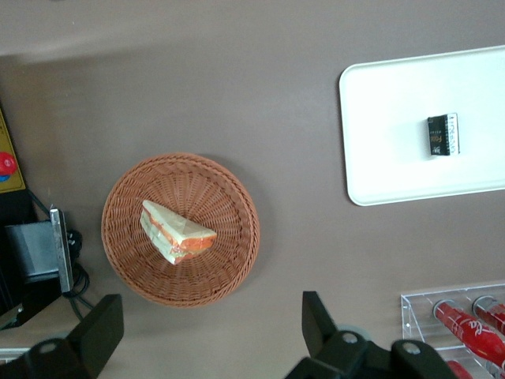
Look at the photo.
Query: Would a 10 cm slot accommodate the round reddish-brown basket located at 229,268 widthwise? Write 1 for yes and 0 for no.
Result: 0
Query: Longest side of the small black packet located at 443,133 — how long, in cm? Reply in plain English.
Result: The length of the small black packet located at 443,133 is about 7.1 cm.
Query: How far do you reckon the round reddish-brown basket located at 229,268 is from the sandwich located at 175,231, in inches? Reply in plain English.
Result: A string stretched from the round reddish-brown basket located at 229,268 to the sandwich located at 175,231 would measure 6.0 in.
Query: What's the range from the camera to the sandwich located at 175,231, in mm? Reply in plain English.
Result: Relative to the camera, the sandwich located at 175,231 sits at a depth of 497 mm.
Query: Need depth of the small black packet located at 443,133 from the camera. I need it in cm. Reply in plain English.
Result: The z-distance from the camera to the small black packet located at 443,133 is 54.1 cm.
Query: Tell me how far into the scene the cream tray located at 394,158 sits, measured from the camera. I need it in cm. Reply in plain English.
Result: Looking through the camera, the cream tray located at 394,158 is about 59.0 cm away.
